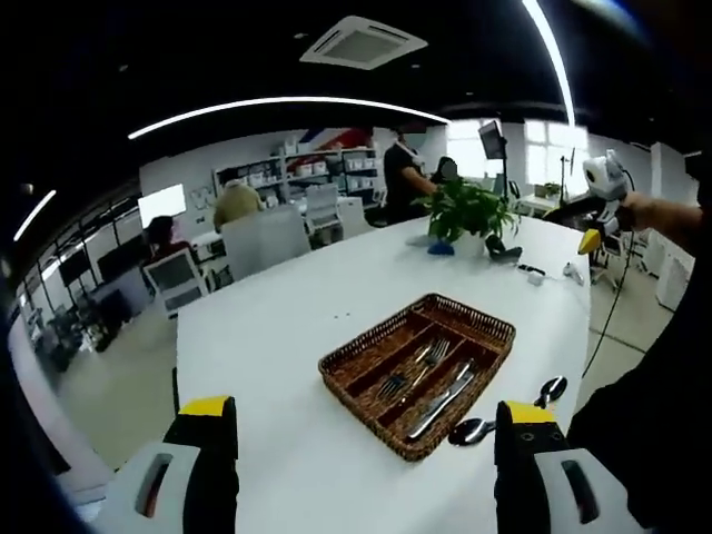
Report the depth value at the surface at column 322, row 373. Answer in cm. Round it. Digits only.
40
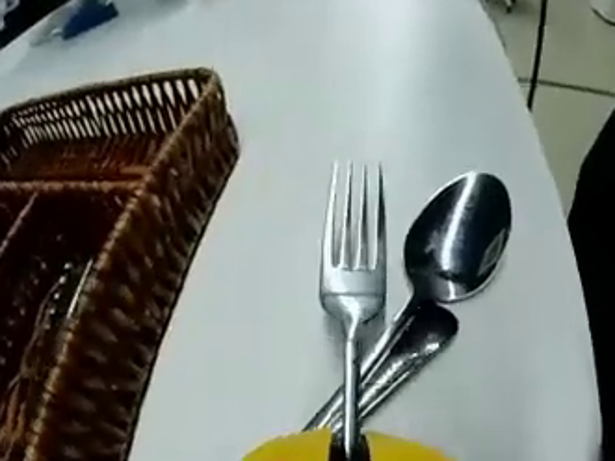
Report the depth value at the surface at column 242, row 426. Answer in cm. Round it. Digits only.
14
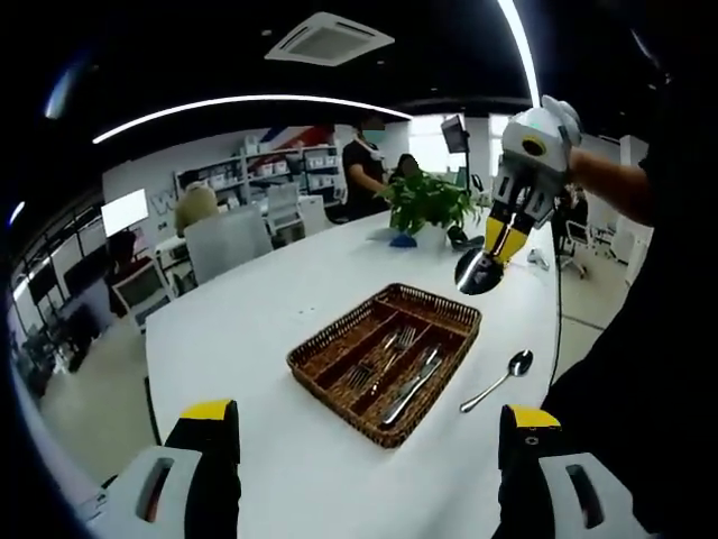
Report the depth value at the surface at column 450, row 462. Answer in cm. Round it. Digits only.
26
